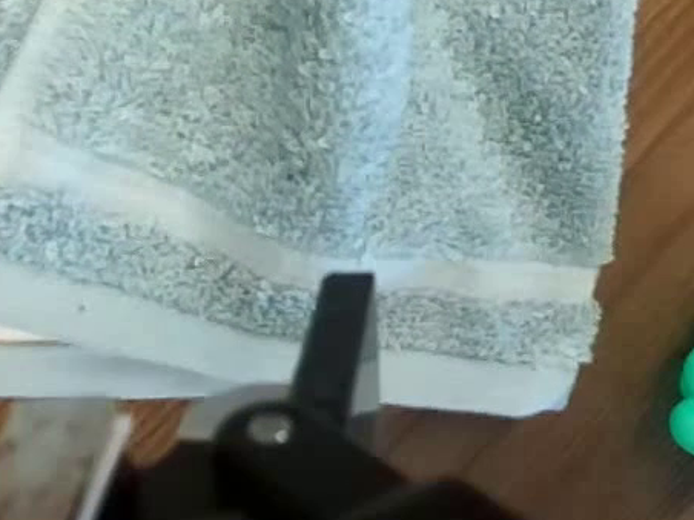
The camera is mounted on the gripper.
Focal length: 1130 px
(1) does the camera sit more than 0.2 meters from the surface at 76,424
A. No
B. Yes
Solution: A. No
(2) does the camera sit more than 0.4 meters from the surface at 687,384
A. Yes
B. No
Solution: B. No
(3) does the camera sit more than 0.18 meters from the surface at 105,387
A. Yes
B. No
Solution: A. Yes
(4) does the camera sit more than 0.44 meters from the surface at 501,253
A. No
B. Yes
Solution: A. No
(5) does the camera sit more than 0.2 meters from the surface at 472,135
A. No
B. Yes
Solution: B. Yes
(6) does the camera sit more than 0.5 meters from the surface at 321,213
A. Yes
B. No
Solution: B. No
